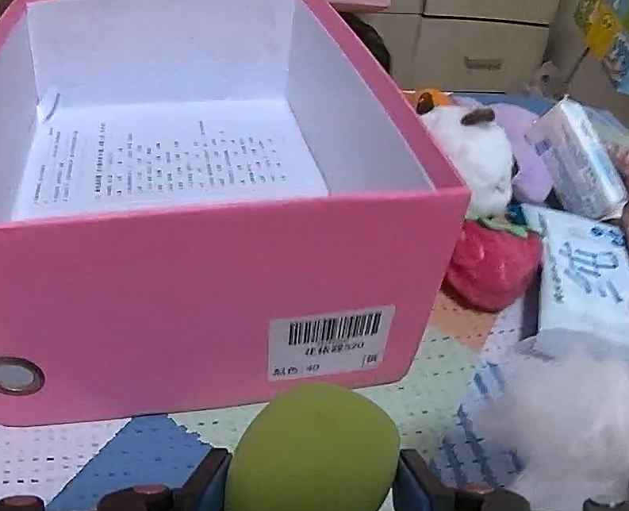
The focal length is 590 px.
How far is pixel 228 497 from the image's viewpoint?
12.4cm

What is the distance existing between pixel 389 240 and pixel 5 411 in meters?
0.174

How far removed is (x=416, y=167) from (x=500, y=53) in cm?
120.4

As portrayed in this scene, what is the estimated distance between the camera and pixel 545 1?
1216 millimetres

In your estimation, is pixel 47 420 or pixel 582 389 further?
pixel 47 420

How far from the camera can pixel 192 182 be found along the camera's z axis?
0.371 m

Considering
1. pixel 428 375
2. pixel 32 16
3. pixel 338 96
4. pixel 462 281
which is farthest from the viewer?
pixel 32 16

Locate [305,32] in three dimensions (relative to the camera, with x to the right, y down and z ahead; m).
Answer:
(-0.006, -0.157, 0.394)

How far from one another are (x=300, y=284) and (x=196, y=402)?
79 millimetres

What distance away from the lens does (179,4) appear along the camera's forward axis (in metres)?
0.397

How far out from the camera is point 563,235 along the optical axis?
344mm

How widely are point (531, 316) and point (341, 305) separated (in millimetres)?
146

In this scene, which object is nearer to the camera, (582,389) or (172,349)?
(582,389)

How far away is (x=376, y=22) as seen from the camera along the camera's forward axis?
1.166 metres

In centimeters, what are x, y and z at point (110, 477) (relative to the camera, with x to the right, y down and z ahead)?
(-8.4, 8.9, 22.0)

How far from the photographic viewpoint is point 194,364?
0.740 ft

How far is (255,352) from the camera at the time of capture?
0.228 meters

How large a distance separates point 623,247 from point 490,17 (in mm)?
1048

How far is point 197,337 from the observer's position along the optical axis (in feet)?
0.705

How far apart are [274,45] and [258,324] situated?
0.286 m

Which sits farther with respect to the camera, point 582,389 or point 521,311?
point 521,311

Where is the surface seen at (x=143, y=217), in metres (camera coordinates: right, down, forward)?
(-0.051, -0.012, 0.174)

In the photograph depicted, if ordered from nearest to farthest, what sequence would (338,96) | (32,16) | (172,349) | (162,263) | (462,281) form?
(162,263) < (172,349) < (462,281) < (338,96) < (32,16)
